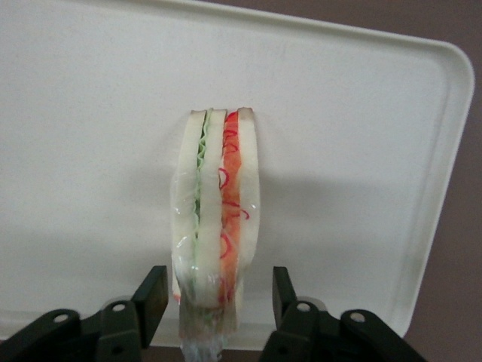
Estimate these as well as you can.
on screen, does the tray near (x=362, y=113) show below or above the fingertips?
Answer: Above.
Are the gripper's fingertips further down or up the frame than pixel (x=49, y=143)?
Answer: Down.
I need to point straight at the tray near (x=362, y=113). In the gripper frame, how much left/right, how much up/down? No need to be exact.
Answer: 102 millimeters right, then 95 millimeters up.
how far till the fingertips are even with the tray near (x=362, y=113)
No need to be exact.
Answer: ~72 millimeters.
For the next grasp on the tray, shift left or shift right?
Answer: Right.
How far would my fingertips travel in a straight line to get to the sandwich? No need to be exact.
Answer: ~37 millimeters.
